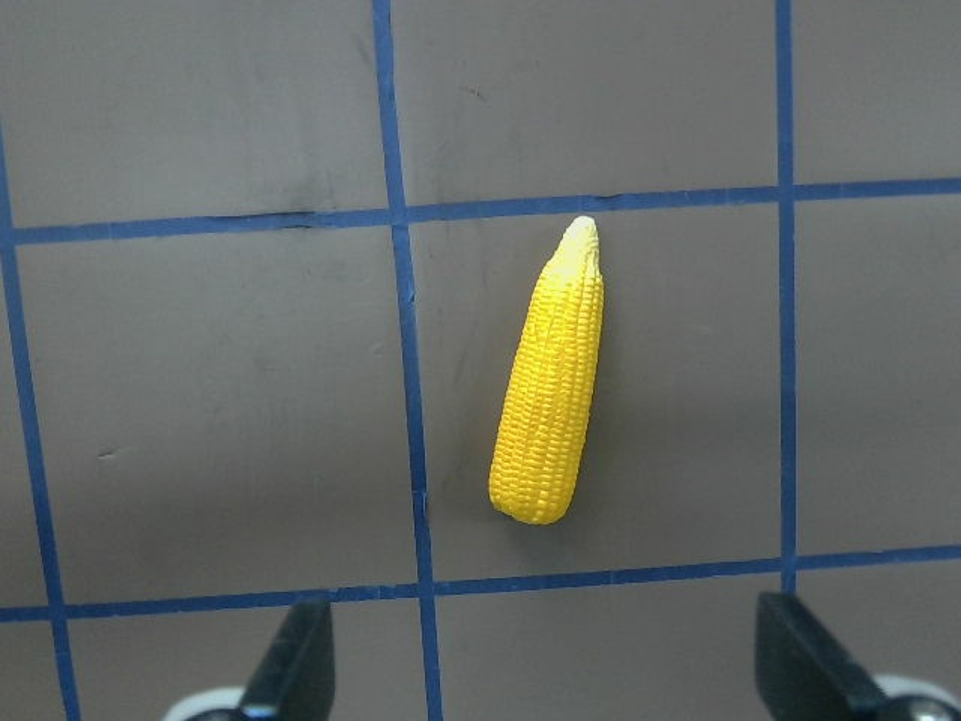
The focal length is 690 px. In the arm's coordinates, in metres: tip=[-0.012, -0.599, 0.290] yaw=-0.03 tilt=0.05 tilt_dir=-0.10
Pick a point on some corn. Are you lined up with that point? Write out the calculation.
Corn: at (542, 431)
Where the gripper would land: (483, 406)
Offset right in the picture ≈ 0.032 m
Offset up in the picture ≈ -0.007 m
Picture right, in the arm's axes = (cos(yaw), sin(yaw)) = (cos(-0.03), sin(-0.03)) = (1.000, -0.030)
Picture up, in the arm's axes = (-sin(yaw), cos(yaw)) = (0.030, 1.000)
Move = offset right × picture right + offset up × picture up = 0.032 × (1.000, -0.030) + (-0.007) × (0.030, 1.000) = (0.032, -0.008) m
Goal = tip + move = (-0.012, -0.599) + (0.032, -0.008) = (0.020, -0.607) m
Length of the move = √(0.032² + (-0.008)²) = 0.033 m
Lined up (within 0.02 m)? 0.033 ≥ 0.02, so no
